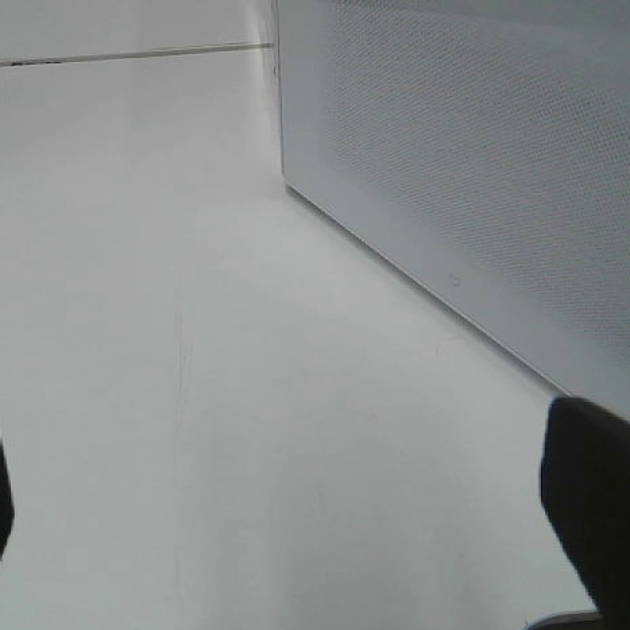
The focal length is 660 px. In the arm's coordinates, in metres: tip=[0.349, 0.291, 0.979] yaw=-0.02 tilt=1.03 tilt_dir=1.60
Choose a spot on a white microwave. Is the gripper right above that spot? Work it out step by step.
White microwave: pixel (517, 147)
Going straight down, the gripper lands: below the picture
Offset right in the picture ≈ 0.115 m
Offset up in the picture ≈ 0.218 m
Picture right, in the arm's axes = (cos(yaw), sin(yaw)) = (cos(-0.02), sin(-0.02)) = (1.000, -0.020)
Picture up, in the arm's axes = (-sin(yaw), cos(yaw)) = (0.020, 1.000)
Move = offset right · picture right + offset up · picture up = 0.115 · (1.000, -0.020) + 0.218 · (0.020, 1.000) = (0.119, 0.216) m
Goal = tip + move = (0.349, 0.291) + (0.119, 0.216) = (0.468, 0.507) m
Length of the move = √(0.119² + 0.216²) = 0.247 m
Lined up (within 0.02 m)? 0.247 ≥ 0.02, so no
